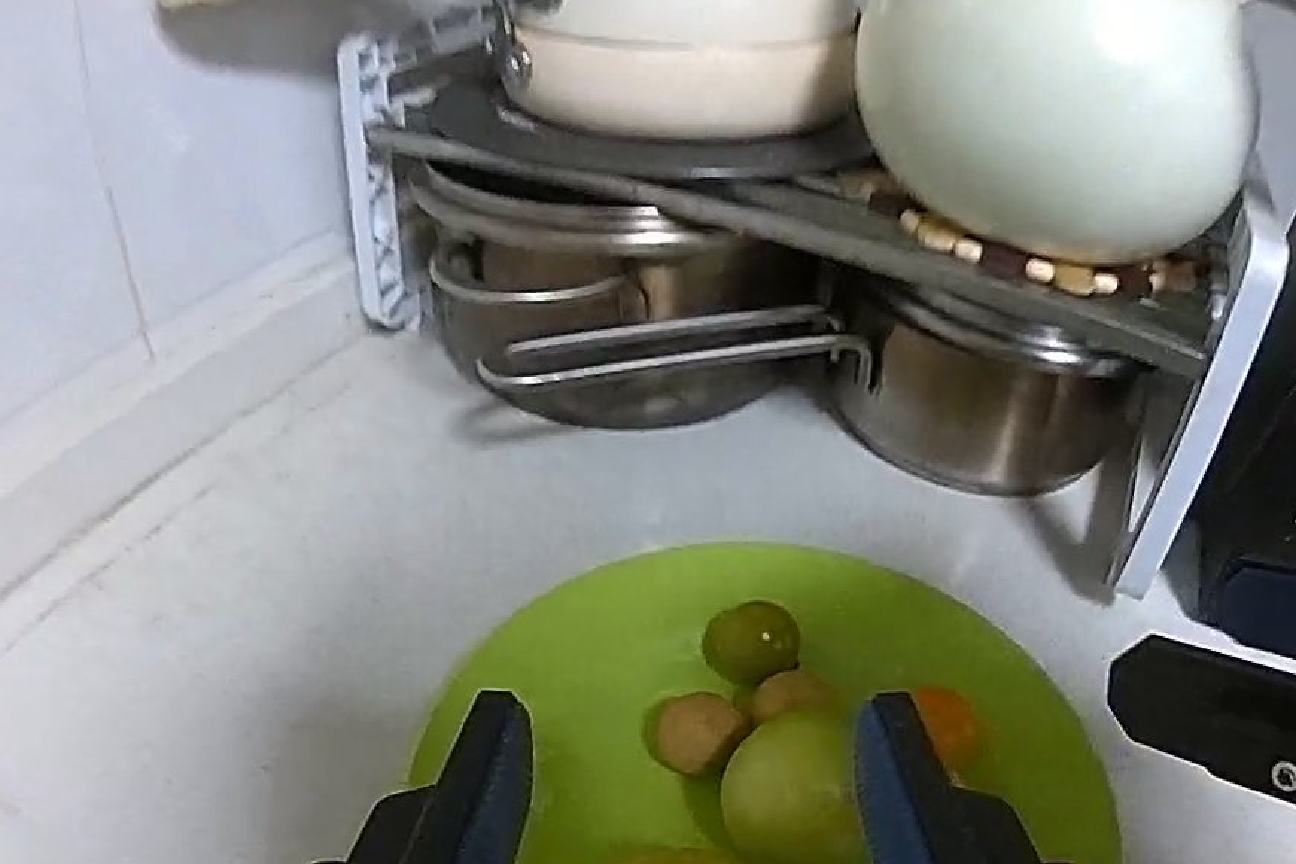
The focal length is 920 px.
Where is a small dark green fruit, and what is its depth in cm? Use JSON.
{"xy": [753, 642], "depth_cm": 29.7}
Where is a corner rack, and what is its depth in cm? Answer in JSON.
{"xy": [779, 218], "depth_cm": 32.2}
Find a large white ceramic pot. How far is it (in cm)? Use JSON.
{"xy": [1055, 99], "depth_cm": 25.0}
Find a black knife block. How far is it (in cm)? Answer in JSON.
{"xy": [1284, 402], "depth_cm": 29.4}
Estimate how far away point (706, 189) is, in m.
0.336
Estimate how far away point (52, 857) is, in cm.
23.0
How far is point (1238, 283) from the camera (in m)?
0.251
